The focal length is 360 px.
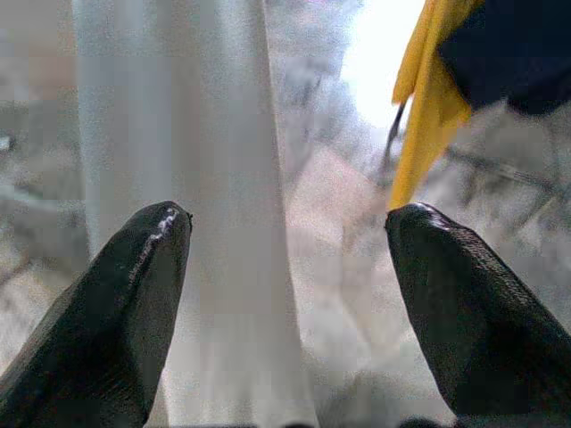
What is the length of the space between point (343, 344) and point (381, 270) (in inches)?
8.42

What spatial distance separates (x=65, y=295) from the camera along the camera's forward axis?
62 millimetres

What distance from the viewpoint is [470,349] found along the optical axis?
0.207 feet

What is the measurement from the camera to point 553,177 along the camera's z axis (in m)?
1.12

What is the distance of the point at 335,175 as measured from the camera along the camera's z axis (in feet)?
3.65

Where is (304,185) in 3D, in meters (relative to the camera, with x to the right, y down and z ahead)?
(0.056, -0.075, 1.078)

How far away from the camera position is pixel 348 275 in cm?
88.9

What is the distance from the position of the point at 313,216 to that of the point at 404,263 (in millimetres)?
913

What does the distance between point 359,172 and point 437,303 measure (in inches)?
42.27

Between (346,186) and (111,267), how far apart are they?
1037 mm

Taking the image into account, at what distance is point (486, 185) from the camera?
1.09 m

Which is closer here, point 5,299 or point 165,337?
point 165,337

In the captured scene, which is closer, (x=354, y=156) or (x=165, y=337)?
(x=165, y=337)

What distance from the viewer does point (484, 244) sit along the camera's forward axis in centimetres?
7.2

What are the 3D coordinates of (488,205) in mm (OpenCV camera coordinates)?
(583, -14, 1036)

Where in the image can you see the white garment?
[192, 204]

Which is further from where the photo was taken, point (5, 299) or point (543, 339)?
point (5, 299)

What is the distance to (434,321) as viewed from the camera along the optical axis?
0.246ft
